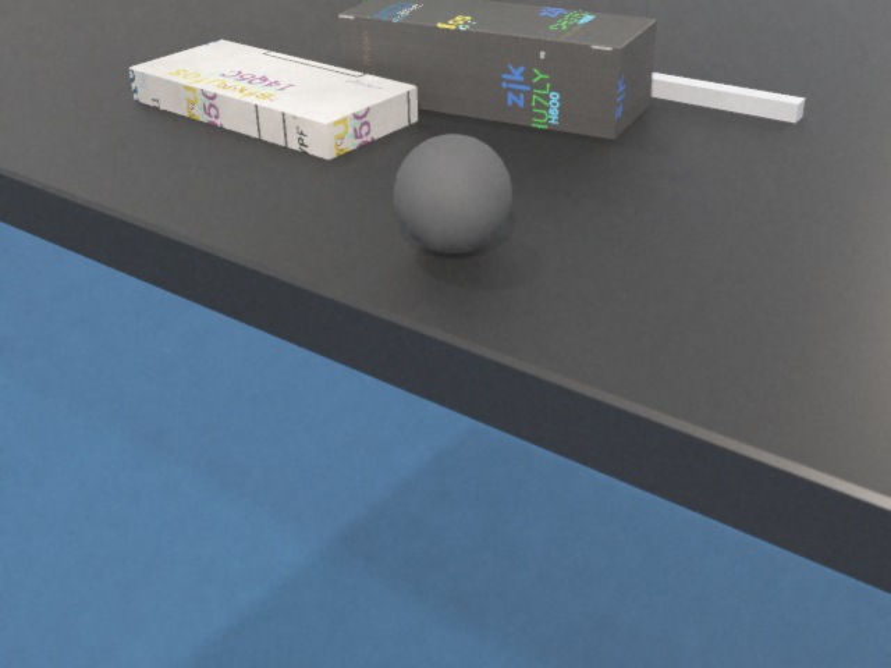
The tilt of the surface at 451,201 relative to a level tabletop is 73°.
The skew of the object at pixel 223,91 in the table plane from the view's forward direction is 51°.
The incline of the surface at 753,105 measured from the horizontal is 89°.
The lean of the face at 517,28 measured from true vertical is 88°.
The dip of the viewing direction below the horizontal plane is 31°.
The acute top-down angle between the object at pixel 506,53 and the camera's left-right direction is 27°.
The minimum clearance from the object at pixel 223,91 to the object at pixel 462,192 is 8 cm.
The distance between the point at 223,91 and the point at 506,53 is 13 cm.
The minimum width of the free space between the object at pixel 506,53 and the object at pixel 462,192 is 11 cm.
